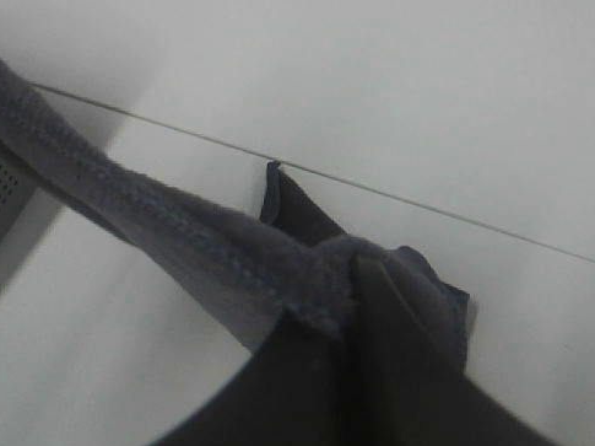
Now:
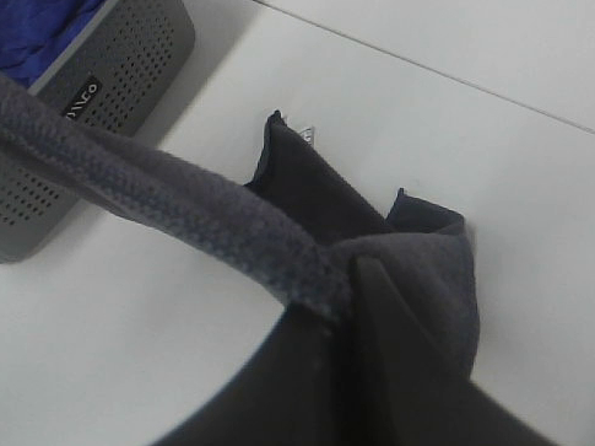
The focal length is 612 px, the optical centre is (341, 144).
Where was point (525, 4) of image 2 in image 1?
[404, 99]
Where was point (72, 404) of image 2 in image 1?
out of view
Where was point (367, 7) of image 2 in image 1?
[246, 110]
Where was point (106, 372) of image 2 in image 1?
out of view
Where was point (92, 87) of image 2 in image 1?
out of view
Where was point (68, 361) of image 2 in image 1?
out of view
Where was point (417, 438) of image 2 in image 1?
on the gripper
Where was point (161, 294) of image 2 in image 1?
out of view
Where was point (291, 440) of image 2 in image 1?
on the gripper
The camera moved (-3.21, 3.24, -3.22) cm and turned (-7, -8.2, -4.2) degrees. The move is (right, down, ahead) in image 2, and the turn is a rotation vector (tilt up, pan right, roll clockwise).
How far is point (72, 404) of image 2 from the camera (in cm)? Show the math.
In image 1: out of view, so can't triangulate
Depth by eye ≈ 54.0 cm
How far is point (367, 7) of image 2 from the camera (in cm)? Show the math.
In image 1: (246, 110)
Lens distortion: small
With the camera's turn undone = (246, 110) rotated by (7, 8.2, 4.2) degrees = (339, 31)
Parallax in x = 339 - 367 = -28 px
Pixels from centre = 339 - 341 = -2 px
Depth = (focal length × move right - pixels from centre × move ahead) / parallax = (612 × (-3.21) - (-2) × (-3.22)) / (-28) = (-1964.52 - 6.44) / (-28) = -1970.96 / (-28) = 70.4 cm
